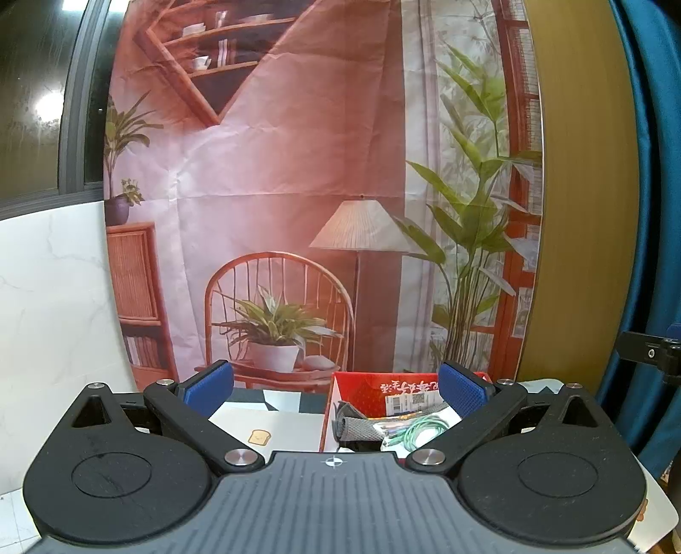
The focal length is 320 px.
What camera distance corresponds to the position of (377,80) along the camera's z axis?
65.7 cm

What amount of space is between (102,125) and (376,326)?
4.363ft

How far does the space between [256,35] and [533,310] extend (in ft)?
3.541

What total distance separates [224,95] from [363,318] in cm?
69.8

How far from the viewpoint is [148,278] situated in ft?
2.670

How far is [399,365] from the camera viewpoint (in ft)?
2.797

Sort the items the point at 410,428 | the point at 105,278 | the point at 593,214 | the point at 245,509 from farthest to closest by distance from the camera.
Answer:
1. the point at 105,278
2. the point at 593,214
3. the point at 410,428
4. the point at 245,509

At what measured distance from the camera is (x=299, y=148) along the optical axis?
0.715 meters

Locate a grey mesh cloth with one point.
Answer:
(362,428)

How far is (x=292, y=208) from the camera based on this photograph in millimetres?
754

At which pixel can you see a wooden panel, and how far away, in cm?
(583, 192), 62.3 cm

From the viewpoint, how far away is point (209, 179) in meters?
0.744

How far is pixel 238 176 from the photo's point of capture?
740 millimetres

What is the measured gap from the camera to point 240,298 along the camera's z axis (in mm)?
819

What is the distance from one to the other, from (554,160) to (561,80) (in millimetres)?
242

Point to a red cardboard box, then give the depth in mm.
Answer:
(366,390), 592 mm

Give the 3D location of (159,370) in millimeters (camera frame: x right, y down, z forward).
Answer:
(-566, 272, 887)

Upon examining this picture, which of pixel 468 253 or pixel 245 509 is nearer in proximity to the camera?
pixel 245 509

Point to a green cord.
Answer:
(419, 428)

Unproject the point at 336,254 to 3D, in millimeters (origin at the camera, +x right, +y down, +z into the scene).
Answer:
(1, -78, 777)
